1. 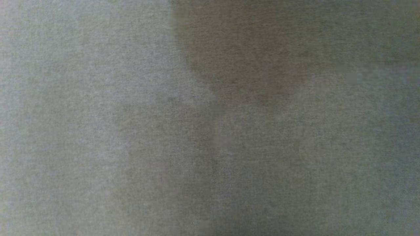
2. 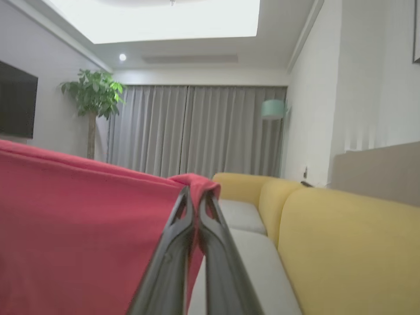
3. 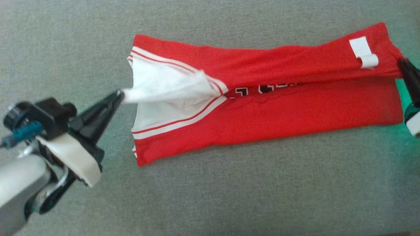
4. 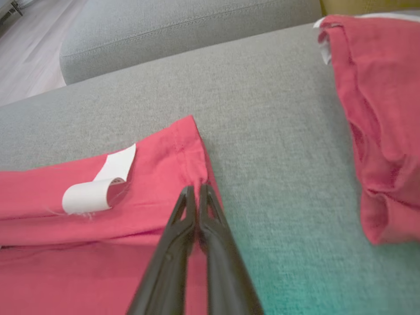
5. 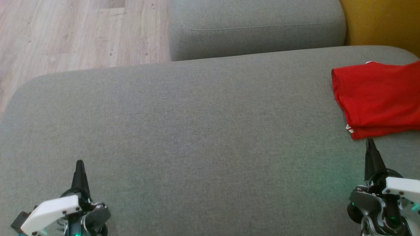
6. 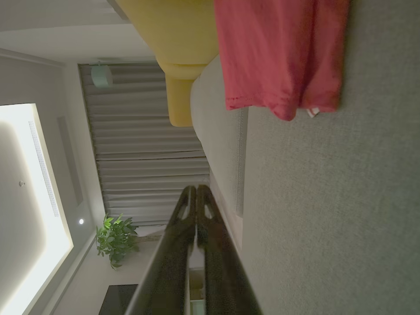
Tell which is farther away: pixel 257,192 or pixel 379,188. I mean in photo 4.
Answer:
Pixel 257,192
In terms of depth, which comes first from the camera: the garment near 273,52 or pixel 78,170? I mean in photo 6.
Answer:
The garment near 273,52
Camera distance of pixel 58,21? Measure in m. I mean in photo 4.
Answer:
1.69 m
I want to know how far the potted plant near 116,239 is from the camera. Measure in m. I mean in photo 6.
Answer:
3.15 m
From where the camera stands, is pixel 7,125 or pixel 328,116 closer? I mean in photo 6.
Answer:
Pixel 328,116
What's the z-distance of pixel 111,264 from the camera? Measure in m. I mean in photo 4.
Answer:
0.11 m
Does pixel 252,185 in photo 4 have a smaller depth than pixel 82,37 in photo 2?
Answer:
Yes
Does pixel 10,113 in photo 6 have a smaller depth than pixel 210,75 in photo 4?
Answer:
No
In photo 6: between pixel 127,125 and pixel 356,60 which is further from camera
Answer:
Pixel 127,125
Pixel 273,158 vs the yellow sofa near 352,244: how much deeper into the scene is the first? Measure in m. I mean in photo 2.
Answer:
2.91 m
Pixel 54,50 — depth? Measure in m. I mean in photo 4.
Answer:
1.36 m
